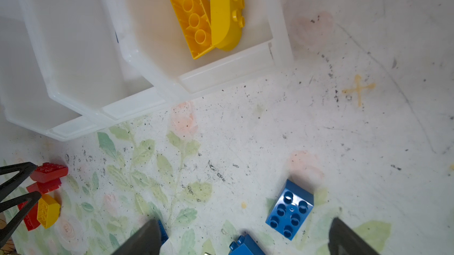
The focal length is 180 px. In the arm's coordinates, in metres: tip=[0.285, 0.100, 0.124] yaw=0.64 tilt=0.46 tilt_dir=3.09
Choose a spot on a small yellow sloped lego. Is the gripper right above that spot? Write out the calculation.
Small yellow sloped lego: at (228, 21)
Where the gripper would land: (282, 154)
Gap right in the image ≈ -0.046 m
Gap up in the image ≈ 0.121 m
Image right, in the arm's axes = (cos(yaw), sin(yaw)) = (cos(0.64), sin(0.64)) = (0.802, 0.597)
Image up, in the arm's axes = (-sin(yaw), cos(yaw)) = (-0.597, 0.802)
Move = gap right * image right + gap up * image up = -0.046 * (0.802, 0.597) + 0.121 * (-0.597, 0.802) = (-0.109, 0.070) m
New position = tip + move = (0.285, 0.100) + (-0.109, 0.070) = (0.176, 0.170) m
Length of the move = sqrt((-0.109)^2 + 0.070^2) = 0.130 m
Lined up (within 0.02 m)? 0.130 >= 0.02, so no
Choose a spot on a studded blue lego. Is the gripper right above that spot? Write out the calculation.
Studded blue lego: at (294, 204)
Where the gripper would land: (282, 154)
Gap right in the image ≈ 0.018 m
Gap up in the image ≈ -0.042 m
Image right, in the arm's axes = (cos(yaw), sin(yaw)) = (cos(0.64), sin(0.64)) = (0.802, 0.597)
Image up, in the arm's axes = (-sin(yaw), cos(yaw)) = (-0.597, 0.802)
Move = gap right * image right + gap up * image up = 0.018 * (0.802, 0.597) + (-0.042) * (-0.597, 0.802) = (0.040, -0.023) m
New position = tip + move = (0.285, 0.100) + (0.040, -0.023) = (0.325, 0.077) m
Length of the move = sqrt(0.040^2 + (-0.023)^2) = 0.046 m
Lined up (within 0.02 m)? 0.046 >= 0.02, so no
